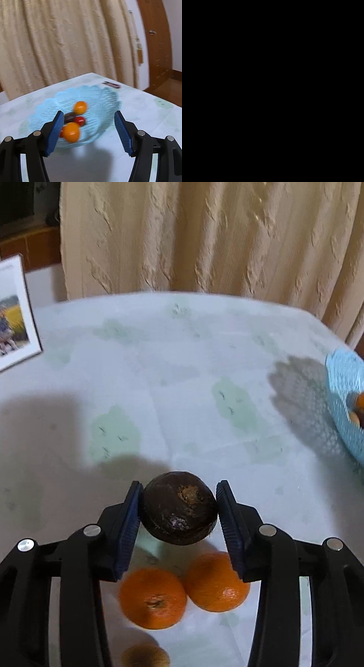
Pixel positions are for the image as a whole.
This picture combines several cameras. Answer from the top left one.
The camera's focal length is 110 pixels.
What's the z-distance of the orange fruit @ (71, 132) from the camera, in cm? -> 18.9 cm
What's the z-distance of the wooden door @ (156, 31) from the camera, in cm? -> 118.6 cm
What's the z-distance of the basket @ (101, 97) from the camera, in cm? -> 28.5 cm
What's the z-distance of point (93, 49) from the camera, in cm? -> 76.8 cm
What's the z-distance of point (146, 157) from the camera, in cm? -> 5.0 cm
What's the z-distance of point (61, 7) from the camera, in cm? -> 59.8 cm
